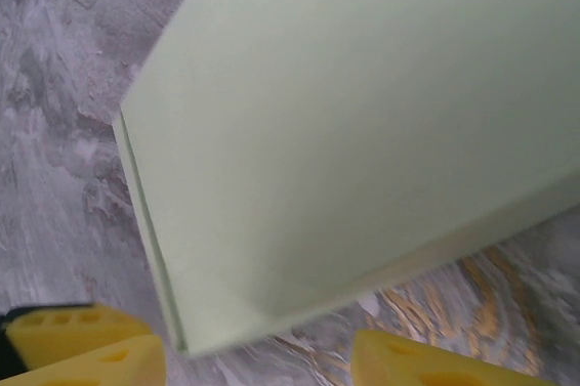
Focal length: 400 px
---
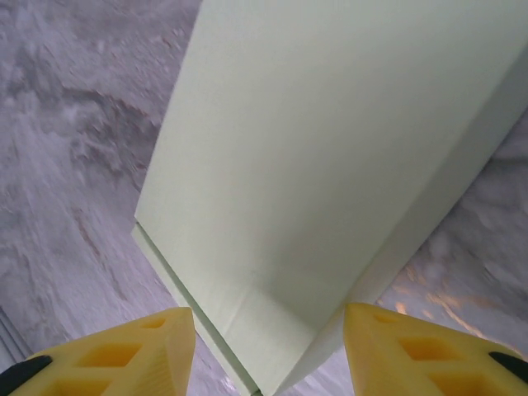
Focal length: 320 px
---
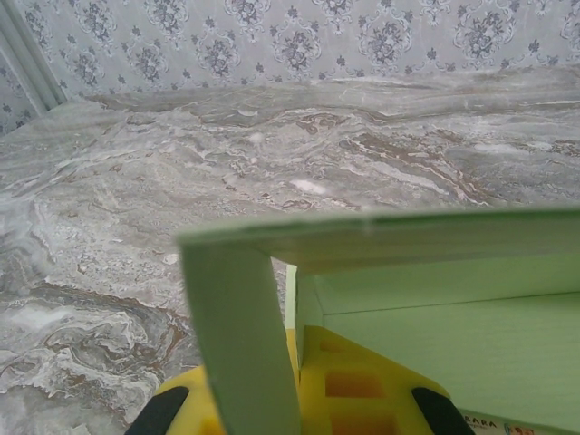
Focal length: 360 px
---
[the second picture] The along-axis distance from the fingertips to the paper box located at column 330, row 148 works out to 1.4 cm.
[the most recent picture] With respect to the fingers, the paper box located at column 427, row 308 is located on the right.
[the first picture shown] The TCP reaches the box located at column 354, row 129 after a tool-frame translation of 2.0 cm to the right, 5.0 cm up and 1.1 cm forward.
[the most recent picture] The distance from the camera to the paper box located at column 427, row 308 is 15.9 cm.
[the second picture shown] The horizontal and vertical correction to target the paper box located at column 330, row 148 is 1.6 cm to the right and 4.7 cm up.
